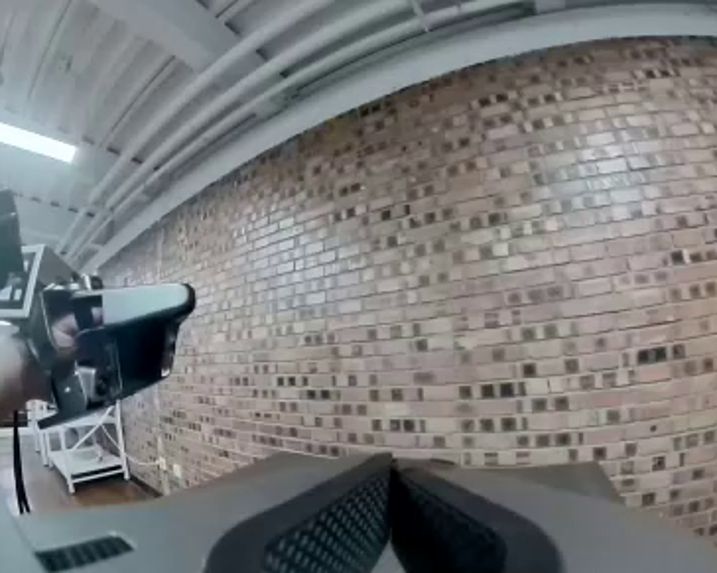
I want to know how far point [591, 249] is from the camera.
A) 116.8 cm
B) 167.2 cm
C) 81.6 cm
C) 81.6 cm
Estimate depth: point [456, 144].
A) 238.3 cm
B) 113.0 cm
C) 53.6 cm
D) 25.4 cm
B) 113.0 cm
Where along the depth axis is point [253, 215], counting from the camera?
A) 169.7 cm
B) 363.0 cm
A) 169.7 cm
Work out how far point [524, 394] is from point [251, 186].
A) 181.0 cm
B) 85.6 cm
A) 181.0 cm
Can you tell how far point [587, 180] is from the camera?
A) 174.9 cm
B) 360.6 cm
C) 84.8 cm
C) 84.8 cm
